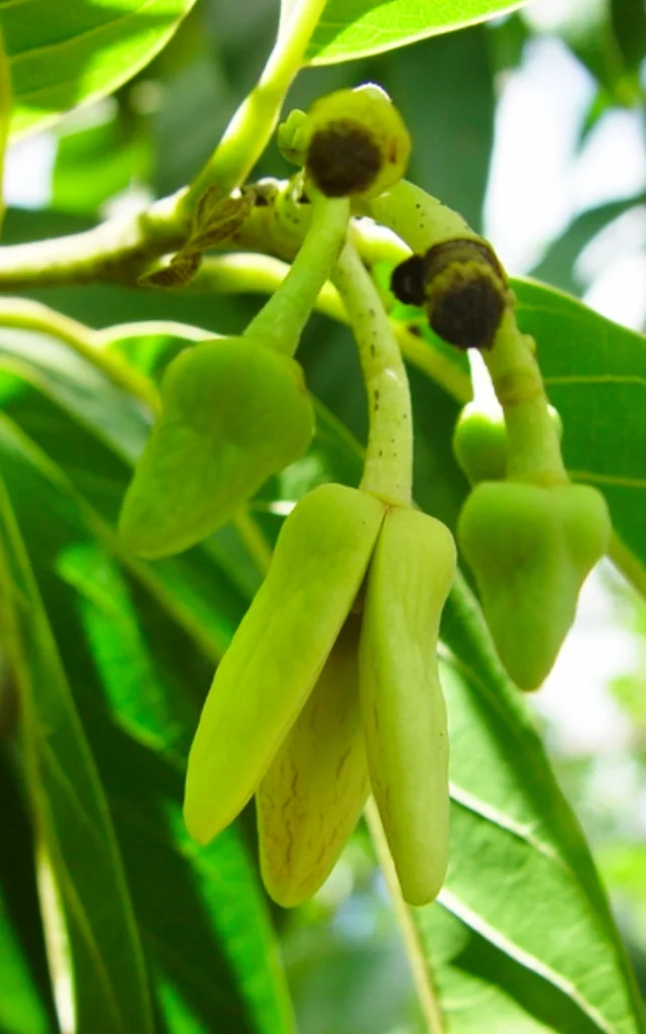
Depth comparison between the point at (625, 546) and the green flower bud seen at (333, 696): which is farther?
point at (625, 546)
Which lies at a shorter distance from the camera: the point at (511, 801) or the yellow-green fruit seen at (408, 696)?
yellow-green fruit seen at (408, 696)
The small green bud seen at (532, 565) is less than 11 centimetres from camera, true?
no
How much distance separates the camera from the point at (530, 521), in centimetres? Leave out the unit.
13.6
